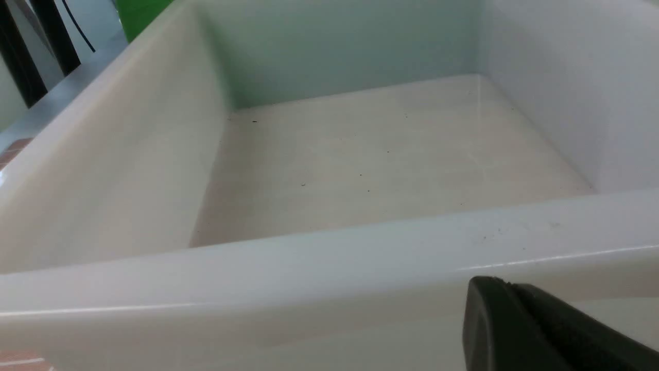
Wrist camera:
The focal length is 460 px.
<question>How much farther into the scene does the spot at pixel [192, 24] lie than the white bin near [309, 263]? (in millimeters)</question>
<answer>361mm</answer>
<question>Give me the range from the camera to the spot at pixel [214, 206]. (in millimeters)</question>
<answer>425mm</answer>
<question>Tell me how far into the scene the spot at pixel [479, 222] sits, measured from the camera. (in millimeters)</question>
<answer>144mm</answer>
